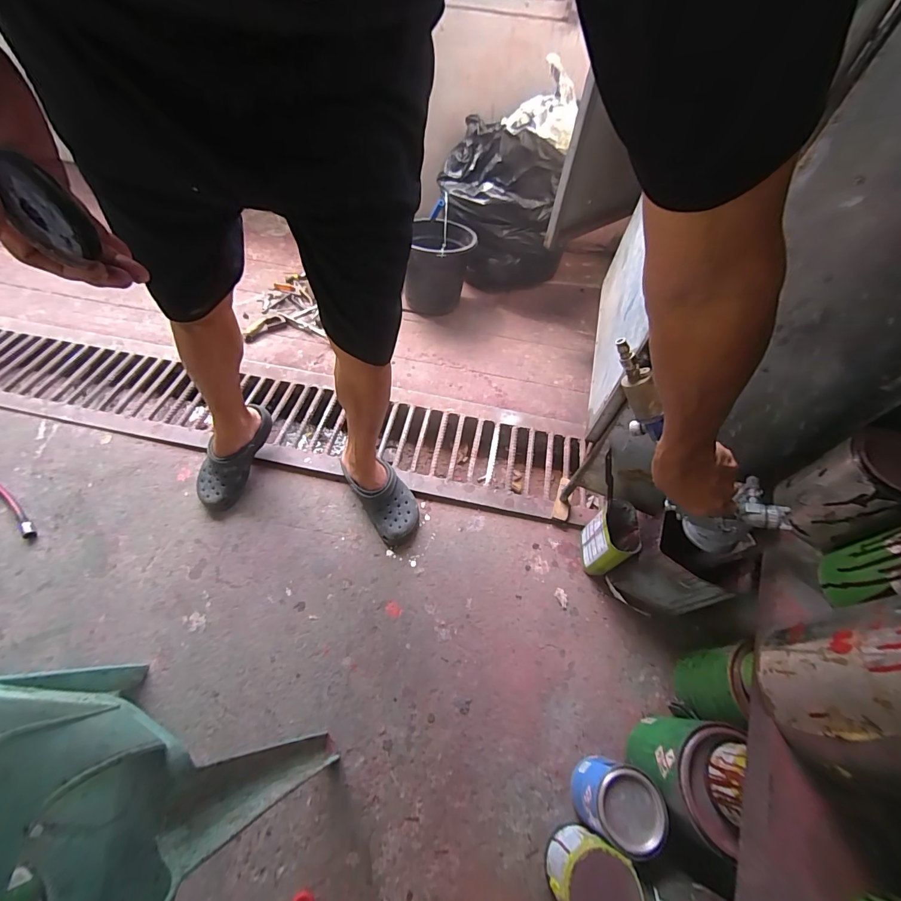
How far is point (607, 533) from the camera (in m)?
0.840
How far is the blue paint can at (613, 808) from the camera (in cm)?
66.8
